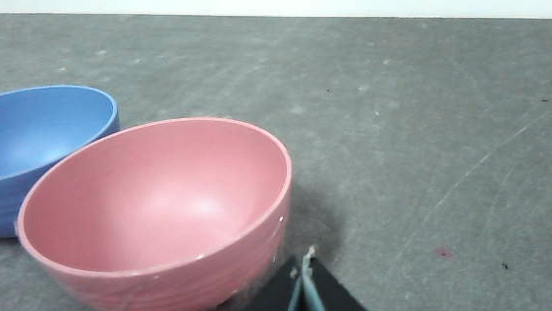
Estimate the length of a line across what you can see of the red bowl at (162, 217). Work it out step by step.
Actual size ≈ 14.1 cm
Edge pixels: (18, 219), (286, 219)
Size in the image = 286 − 18 = 268 px
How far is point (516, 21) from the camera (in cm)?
66.5
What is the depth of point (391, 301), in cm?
26.5
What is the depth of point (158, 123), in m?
0.313
